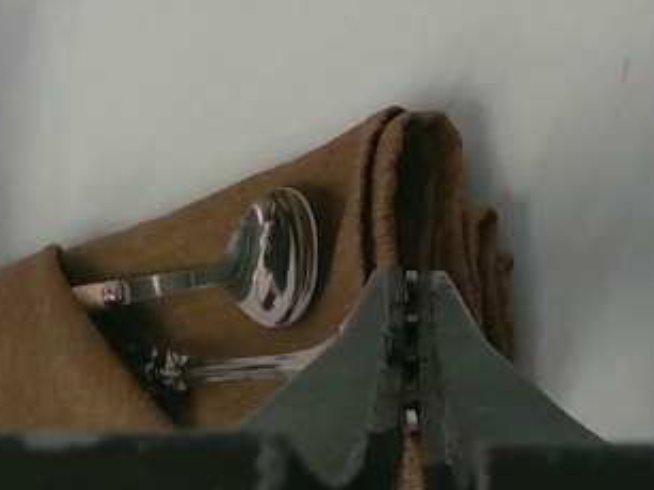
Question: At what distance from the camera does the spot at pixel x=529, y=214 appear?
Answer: ~21.5cm.

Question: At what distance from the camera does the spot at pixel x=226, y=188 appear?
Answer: ~27.5cm.

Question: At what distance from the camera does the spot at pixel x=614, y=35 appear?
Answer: ~19.9cm.

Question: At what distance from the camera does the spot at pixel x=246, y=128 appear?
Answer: ~28.9cm.

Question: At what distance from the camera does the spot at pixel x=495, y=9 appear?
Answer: ~22.2cm.

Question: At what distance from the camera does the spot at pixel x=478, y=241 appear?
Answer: ~21.3cm.

